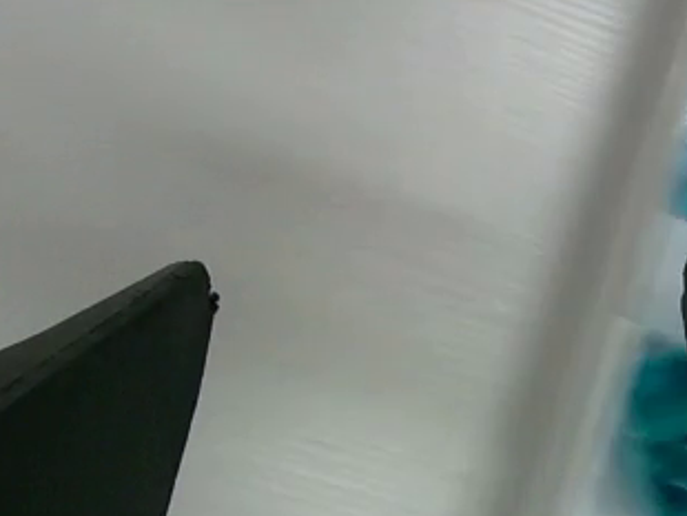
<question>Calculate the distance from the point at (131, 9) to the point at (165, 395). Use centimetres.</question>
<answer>around 19.2 cm</answer>
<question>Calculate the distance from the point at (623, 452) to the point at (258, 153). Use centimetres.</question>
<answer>around 16.4 cm</answer>
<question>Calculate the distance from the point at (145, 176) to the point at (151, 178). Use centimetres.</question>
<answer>around 0.2 cm</answer>
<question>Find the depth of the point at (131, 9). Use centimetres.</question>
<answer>around 29.3 cm</answer>
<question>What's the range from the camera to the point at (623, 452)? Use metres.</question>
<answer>around 0.306 m</answer>
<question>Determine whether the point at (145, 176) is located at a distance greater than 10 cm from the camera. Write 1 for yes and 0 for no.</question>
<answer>1</answer>
